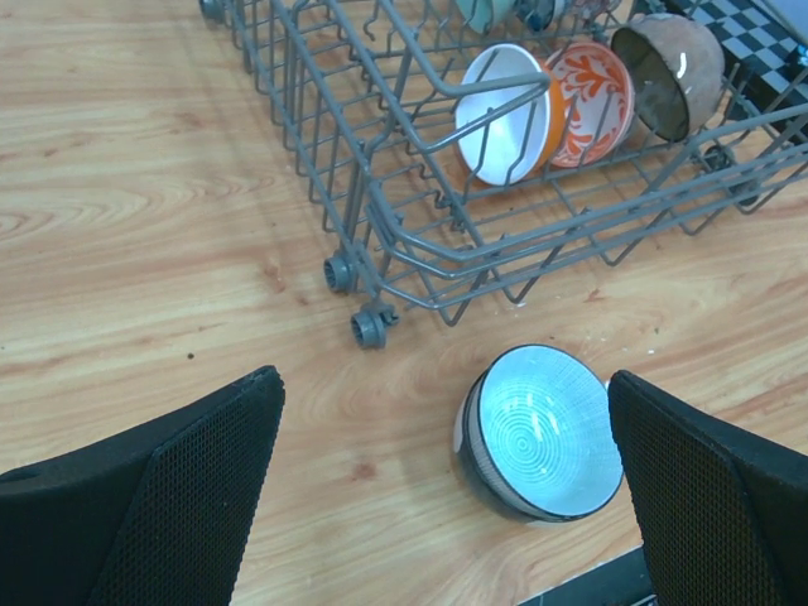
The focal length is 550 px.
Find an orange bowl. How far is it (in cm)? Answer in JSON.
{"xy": [587, 68], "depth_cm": 51.5}
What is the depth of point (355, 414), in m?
0.40
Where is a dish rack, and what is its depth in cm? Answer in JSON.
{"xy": [394, 177], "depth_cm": 51.5}
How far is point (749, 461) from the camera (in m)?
0.08
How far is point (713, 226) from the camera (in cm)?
59.5
